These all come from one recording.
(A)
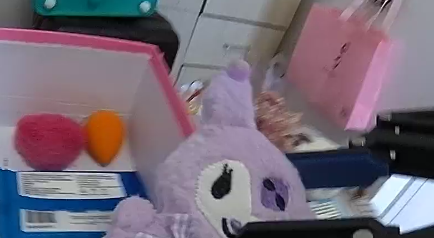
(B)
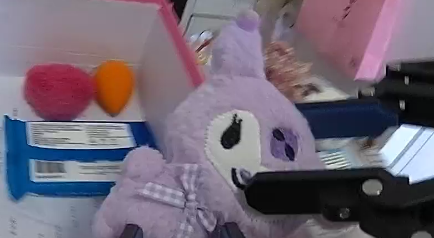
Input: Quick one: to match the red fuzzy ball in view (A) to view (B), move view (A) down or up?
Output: up
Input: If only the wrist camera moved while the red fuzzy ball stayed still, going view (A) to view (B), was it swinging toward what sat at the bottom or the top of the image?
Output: the bottom
